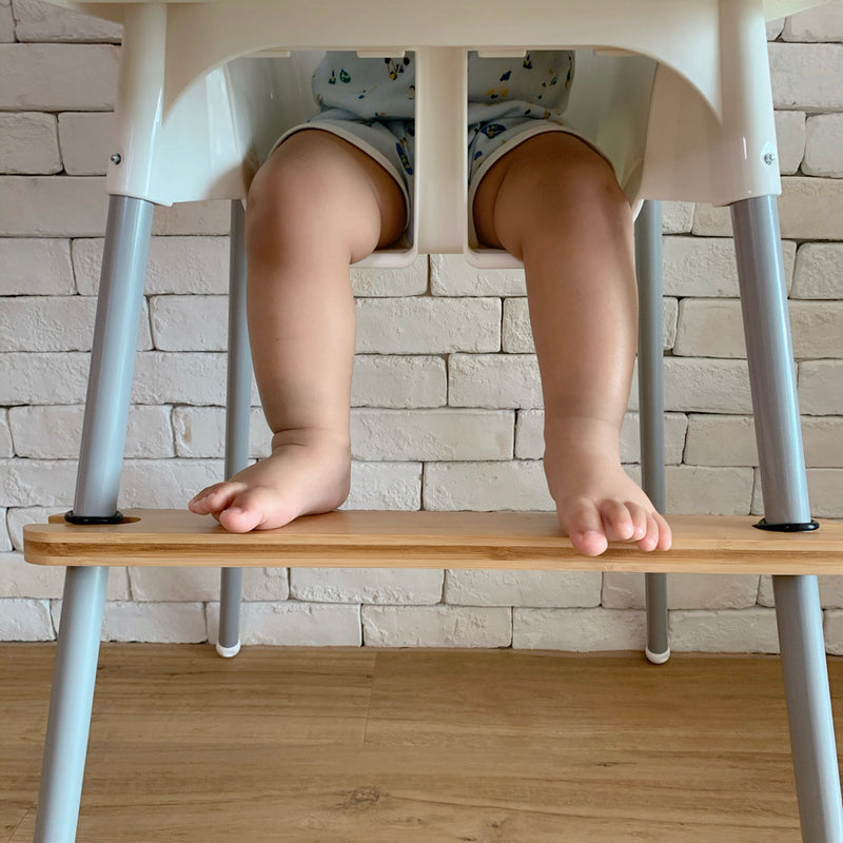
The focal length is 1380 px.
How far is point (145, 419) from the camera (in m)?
1.444
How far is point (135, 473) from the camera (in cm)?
145.2
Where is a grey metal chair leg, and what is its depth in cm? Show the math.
Pixel: (651, 404)
Opposite edges: (648, 201), (658, 663)
Span in pixels = √((658 - 648)² + (663 - 201)²) = 462 px
Real span ≈ 43.7 cm
Distance from the camera = focal length × real span / span in pixels = 1380 × 43.7 / 462 = 130.5 cm
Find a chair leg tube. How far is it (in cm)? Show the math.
Pixel: (93, 507)
Opposite edges: (56, 839), (130, 201)
Span in pixels = √((130 - 56)² + (839 - 201)²) = 642 px
Real span ≈ 44.2 cm
Distance from the camera = focal length × real span / span in pixels = 1380 × 44.2 / 642 = 95.0 cm
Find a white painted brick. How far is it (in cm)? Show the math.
Pixel: (627, 437)
Opposite edges: (515, 435), (684, 437)
Span in pixels = √((684 - 515)² + (437 - 435)²) = 169 px
Real span ≈ 17.5 cm
Distance from the camera = focal length × real span / span in pixels = 1380 × 17.5 / 169 = 142.9 cm
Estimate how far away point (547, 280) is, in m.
1.018
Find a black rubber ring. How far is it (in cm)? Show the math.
Pixel: (787, 527)
Opposite edges: (752, 525), (819, 528)
Span in pixels = √((819 - 752)² + (528 - 525)²) = 67 px
Real span ≈ 4.5 cm
Distance from the camera = focal length × real span / span in pixels = 1380 × 4.5 / 67 = 92.7 cm
